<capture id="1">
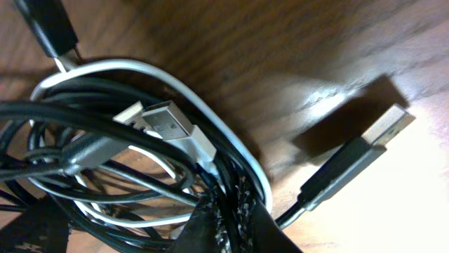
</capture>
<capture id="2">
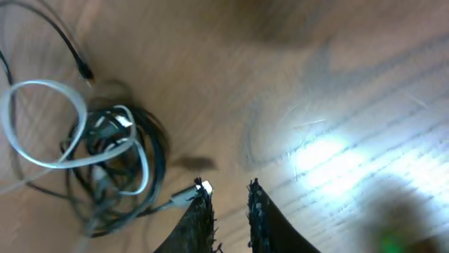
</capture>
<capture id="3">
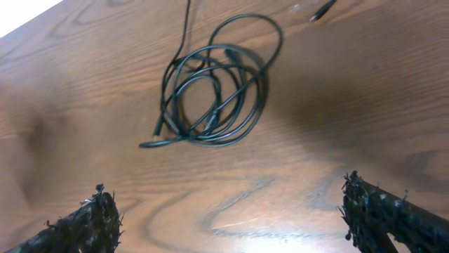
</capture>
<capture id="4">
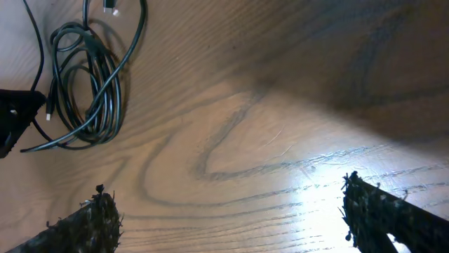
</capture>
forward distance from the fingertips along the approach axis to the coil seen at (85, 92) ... 22 cm.
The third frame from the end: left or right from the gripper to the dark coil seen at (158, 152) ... Left.
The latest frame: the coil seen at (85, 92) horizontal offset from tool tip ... Left by 18 cm.
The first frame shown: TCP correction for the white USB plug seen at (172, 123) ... Left by 2 cm; up by 4 cm.
